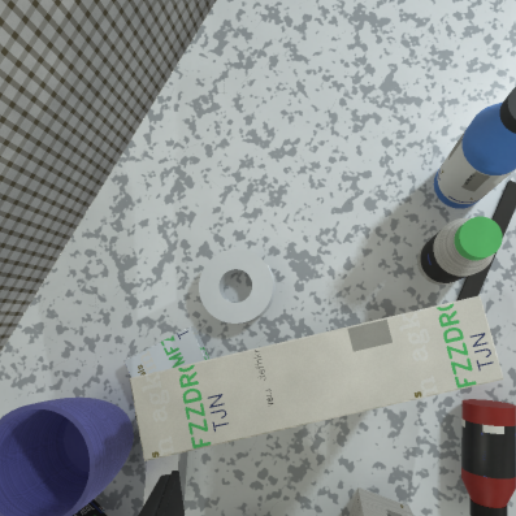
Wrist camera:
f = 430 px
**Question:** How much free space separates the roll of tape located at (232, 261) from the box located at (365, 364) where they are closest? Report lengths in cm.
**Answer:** 2.6 cm

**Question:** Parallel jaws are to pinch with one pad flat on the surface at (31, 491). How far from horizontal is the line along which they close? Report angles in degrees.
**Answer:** 4°

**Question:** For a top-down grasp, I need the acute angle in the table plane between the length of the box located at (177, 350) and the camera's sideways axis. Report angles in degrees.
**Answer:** 26°

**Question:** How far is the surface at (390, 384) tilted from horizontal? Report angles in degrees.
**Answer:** 0°

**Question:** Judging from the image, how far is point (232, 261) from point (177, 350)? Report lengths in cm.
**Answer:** 9.9 cm

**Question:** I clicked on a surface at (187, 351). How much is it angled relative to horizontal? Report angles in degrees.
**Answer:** 0°

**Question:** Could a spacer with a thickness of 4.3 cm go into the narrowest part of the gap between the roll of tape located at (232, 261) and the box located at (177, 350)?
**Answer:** No

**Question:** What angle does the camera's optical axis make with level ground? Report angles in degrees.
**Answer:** 76°

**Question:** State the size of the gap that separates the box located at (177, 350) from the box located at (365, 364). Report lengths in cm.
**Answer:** 1.9 cm

